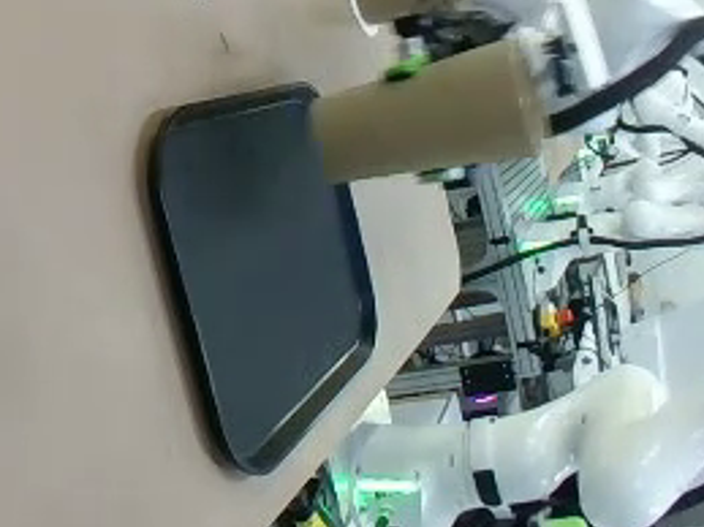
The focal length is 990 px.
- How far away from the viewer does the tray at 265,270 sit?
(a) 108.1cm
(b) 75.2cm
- (b)
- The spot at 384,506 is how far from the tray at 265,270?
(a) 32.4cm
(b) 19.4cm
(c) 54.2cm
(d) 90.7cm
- (c)
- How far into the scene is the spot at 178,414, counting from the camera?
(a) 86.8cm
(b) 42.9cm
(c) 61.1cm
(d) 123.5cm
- (c)
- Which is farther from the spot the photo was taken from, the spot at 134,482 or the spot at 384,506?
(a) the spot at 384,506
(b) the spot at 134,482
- (a)
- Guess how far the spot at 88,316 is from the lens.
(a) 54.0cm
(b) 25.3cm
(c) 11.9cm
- (a)
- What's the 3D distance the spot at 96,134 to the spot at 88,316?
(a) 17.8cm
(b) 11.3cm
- (b)
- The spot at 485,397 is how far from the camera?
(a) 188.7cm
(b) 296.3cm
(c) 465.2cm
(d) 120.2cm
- (b)
